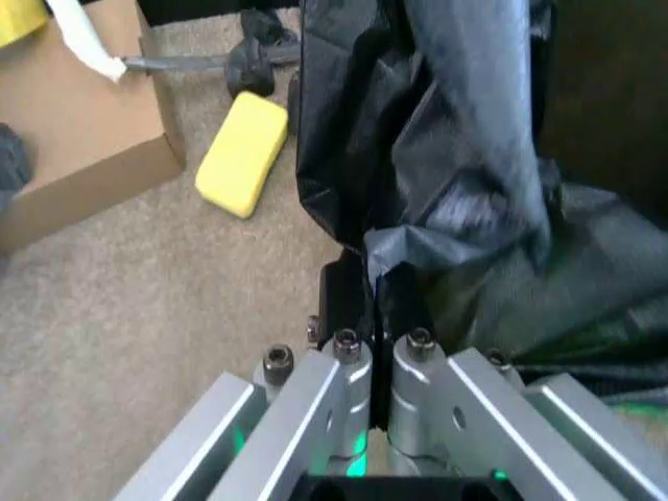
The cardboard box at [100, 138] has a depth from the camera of 0.360m.
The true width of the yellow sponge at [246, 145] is 0.068m.
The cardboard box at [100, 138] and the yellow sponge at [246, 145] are 0.153m apart.
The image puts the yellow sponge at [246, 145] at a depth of 0.393m.
